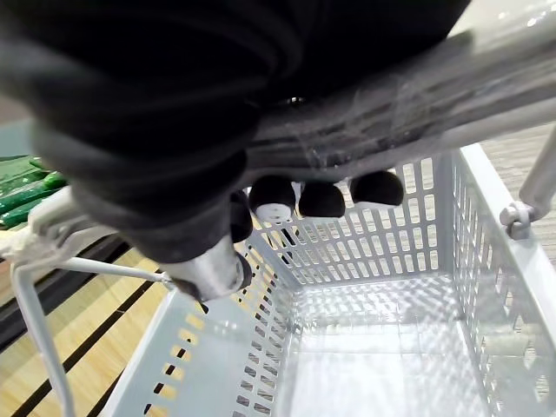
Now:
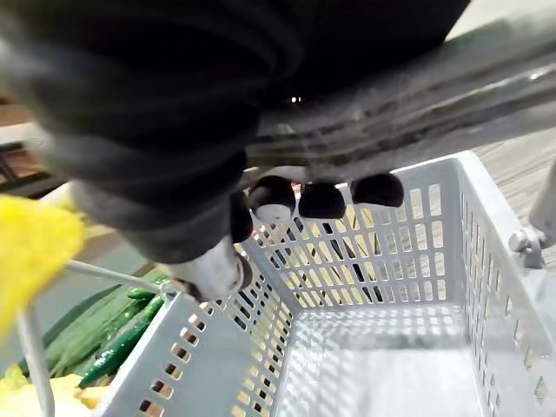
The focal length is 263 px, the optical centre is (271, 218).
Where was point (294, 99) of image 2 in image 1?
on the gripper
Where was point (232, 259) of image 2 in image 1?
on the gripper
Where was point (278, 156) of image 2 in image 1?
on the gripper
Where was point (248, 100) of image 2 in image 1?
on the gripper
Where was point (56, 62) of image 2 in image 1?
on the gripper
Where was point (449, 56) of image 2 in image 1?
on the gripper
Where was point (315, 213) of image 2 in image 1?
on the gripper
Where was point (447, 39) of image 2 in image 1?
on the gripper
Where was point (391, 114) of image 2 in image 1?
on the gripper
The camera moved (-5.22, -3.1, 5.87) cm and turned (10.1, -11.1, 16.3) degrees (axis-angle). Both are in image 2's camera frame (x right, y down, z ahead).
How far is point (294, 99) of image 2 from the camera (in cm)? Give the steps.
Same point in image 1: it moves with the camera, so can't triangulate
Depth ≈ 7.3 cm
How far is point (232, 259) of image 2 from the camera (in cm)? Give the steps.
Same point in image 1: it moves with the camera, so can't triangulate
Depth ≈ 9.2 cm
